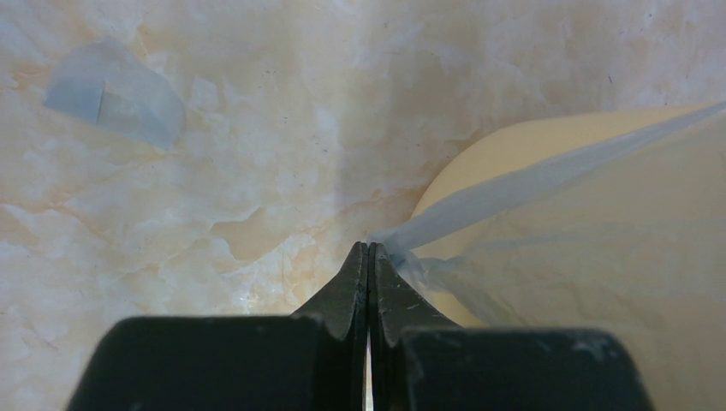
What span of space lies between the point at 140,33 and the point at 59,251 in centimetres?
11.5

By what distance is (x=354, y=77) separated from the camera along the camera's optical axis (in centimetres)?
21.4

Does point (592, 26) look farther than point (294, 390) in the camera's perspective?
Yes

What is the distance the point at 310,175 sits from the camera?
217 millimetres

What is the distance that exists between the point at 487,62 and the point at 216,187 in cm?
18.5

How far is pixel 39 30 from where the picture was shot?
165 millimetres

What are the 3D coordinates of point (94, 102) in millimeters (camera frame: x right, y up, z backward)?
(-132, 50, -176)

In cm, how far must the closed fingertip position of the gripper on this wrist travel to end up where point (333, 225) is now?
8.1

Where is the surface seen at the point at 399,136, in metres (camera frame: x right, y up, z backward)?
(0.019, 0.043, -0.230)

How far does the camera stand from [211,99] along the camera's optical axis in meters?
0.192

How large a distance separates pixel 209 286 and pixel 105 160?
84 mm

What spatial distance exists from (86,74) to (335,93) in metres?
0.121

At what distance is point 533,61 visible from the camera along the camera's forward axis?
0.820 ft

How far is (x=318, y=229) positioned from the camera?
22.5 cm

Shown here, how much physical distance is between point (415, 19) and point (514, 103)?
0.089 m

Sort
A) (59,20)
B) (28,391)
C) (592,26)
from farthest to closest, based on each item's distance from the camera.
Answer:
1. (592,26)
2. (28,391)
3. (59,20)

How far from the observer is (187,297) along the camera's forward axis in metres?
0.208

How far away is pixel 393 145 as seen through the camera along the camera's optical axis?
0.230 meters

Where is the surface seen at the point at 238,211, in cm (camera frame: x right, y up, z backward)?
(-7.3, -0.3, -20.8)

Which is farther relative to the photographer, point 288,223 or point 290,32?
point 288,223

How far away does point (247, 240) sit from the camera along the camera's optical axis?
0.212m

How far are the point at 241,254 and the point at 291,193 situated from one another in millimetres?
45

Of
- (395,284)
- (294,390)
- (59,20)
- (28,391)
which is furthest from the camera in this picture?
(28,391)

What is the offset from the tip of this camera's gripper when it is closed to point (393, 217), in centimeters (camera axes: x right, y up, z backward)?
(1.6, 1.1, -9.0)

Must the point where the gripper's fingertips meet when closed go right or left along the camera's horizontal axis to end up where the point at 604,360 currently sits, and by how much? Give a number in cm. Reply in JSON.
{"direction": "right", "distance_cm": 2.1}

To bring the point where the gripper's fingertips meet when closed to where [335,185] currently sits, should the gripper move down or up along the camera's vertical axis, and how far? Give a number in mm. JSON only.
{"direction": "up", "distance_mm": 31}

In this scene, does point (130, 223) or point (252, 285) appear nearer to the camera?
point (130, 223)
